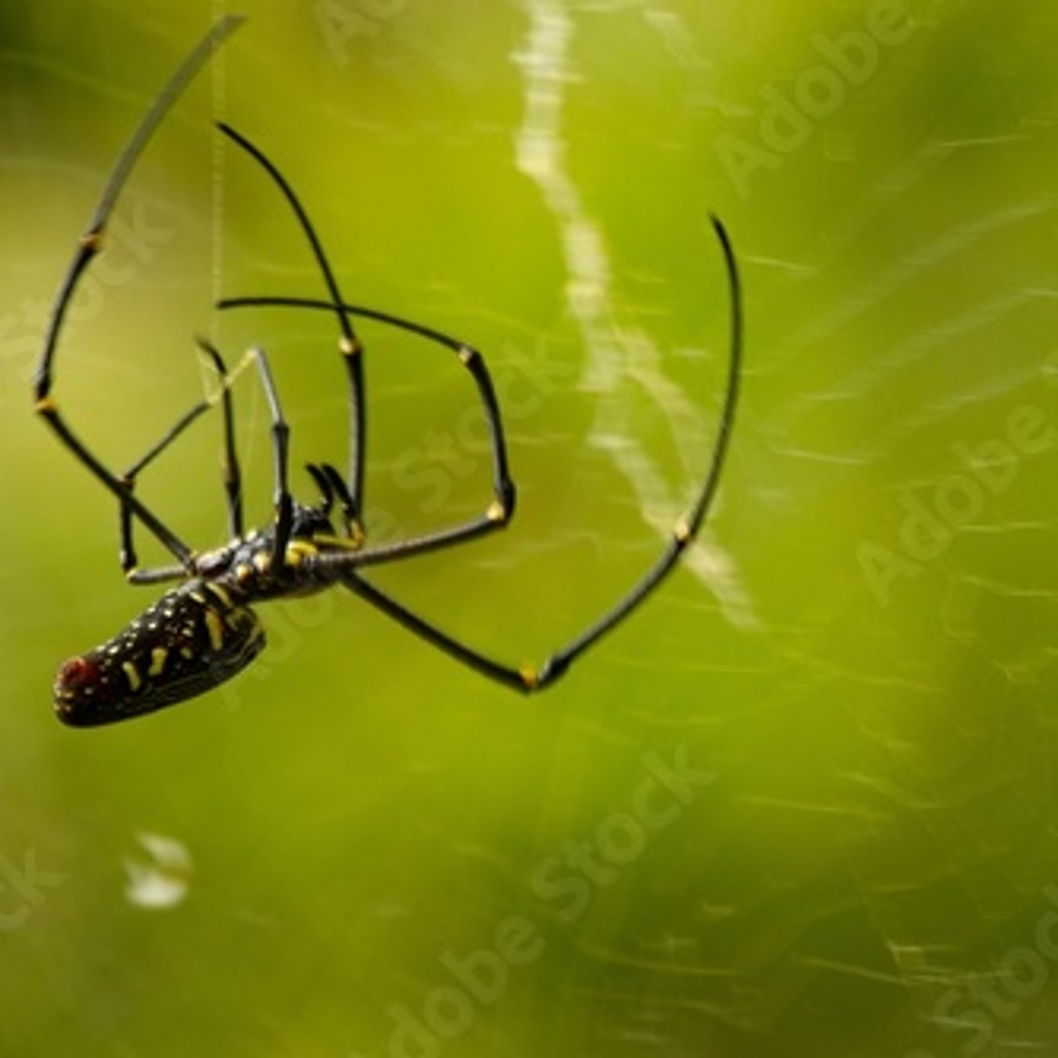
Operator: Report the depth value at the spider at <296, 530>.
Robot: 0.313 m.
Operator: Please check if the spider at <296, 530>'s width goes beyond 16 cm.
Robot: No.
